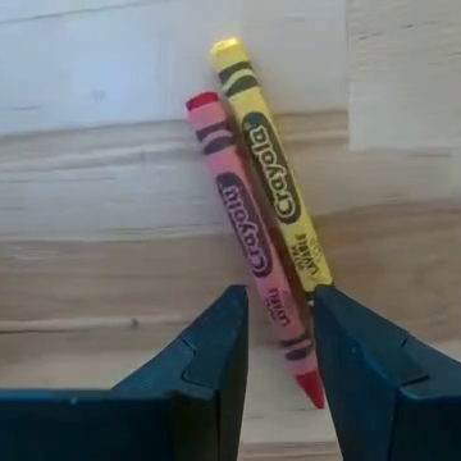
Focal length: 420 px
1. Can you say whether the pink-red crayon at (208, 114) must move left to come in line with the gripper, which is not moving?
no
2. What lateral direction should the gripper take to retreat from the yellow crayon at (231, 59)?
right
